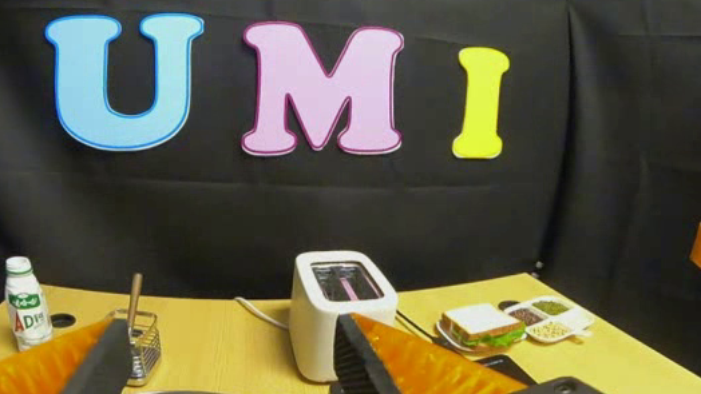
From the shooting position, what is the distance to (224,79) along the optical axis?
0.794 meters

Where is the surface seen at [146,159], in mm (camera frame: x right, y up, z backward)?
(-404, 78, -780)

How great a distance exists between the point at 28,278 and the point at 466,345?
698mm

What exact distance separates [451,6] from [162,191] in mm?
826

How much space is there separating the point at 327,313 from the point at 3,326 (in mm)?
564

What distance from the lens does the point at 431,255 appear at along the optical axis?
106.3cm

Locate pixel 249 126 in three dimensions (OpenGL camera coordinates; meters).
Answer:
(-0.202, 0.162, -0.832)

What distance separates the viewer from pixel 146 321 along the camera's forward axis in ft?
1.952

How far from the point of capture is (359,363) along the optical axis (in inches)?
4.96

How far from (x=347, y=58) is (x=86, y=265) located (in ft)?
2.506

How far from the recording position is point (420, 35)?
91.8 centimetres

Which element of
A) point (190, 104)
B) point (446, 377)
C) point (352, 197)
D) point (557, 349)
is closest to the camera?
point (446, 377)

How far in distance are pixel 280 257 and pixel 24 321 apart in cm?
54.5

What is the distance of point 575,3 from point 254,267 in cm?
121.6

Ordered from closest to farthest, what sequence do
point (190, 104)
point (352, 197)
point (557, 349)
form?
point (557, 349) < point (190, 104) < point (352, 197)

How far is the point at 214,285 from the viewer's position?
0.884 metres

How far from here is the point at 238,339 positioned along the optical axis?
704 millimetres

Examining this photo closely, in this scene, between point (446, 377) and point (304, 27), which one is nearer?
point (446, 377)

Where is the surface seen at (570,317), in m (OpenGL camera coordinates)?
(0.464, -0.290, -0.766)

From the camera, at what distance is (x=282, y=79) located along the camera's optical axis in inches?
32.98

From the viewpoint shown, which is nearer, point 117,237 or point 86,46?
point 86,46

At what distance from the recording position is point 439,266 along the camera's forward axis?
1.081 m
